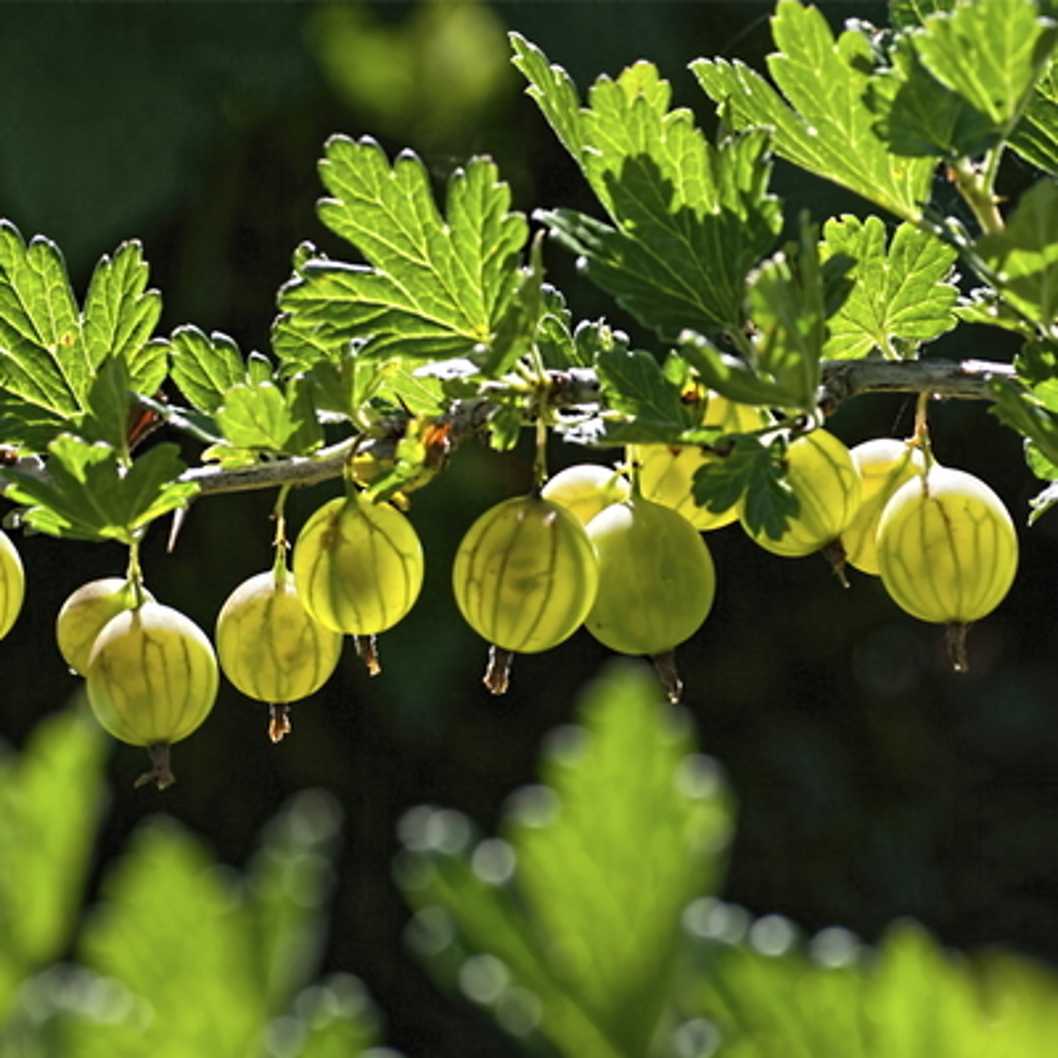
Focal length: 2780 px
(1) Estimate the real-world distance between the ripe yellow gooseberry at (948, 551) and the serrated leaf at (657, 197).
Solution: 6.2 cm
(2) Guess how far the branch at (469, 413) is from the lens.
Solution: 35.0 cm
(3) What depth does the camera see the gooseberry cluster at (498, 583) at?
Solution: 34.3 cm
